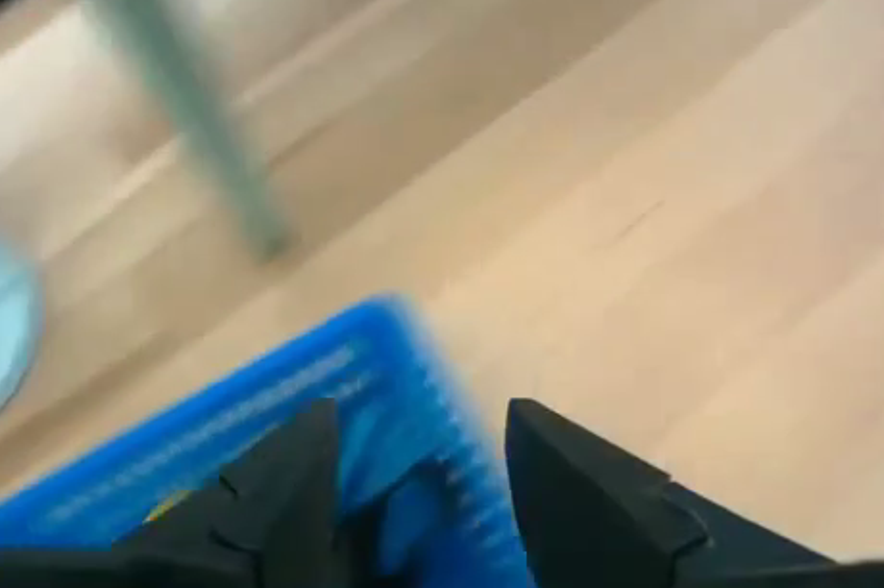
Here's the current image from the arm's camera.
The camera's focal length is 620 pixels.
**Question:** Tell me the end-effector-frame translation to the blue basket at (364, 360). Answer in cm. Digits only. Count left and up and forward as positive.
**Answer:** [+1.0, -2.9, +9.5]

